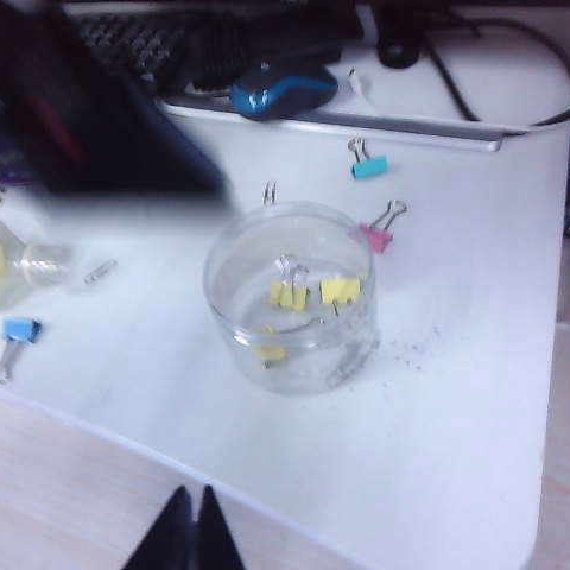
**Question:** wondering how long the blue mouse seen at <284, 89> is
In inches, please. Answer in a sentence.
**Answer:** The maximum extent of the blue mouse seen at <284, 89> is roughly 3.8 inches.

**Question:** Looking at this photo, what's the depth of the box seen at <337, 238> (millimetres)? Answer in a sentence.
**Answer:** The box seen at <337, 238> has a depth from the camera of 339 millimetres.

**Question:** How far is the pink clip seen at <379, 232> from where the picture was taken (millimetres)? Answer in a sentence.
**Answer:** The depth of the pink clip seen at <379, 232> is 385 millimetres.

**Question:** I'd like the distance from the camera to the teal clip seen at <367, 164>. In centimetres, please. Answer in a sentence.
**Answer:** Looking through the camera, the teal clip seen at <367, 164> is about 41.6 centimetres away.

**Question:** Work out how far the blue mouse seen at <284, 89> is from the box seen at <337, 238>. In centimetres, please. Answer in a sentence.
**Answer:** The distance from the blue mouse seen at <284, 89> to the box seen at <337, 238> is 17.9 centimetres.

